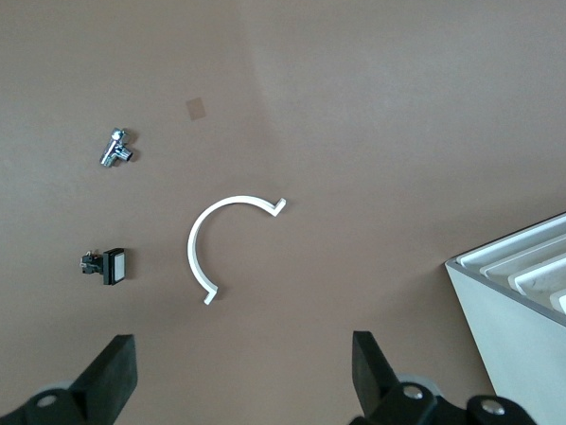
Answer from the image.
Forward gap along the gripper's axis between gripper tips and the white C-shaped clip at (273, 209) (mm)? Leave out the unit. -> 388
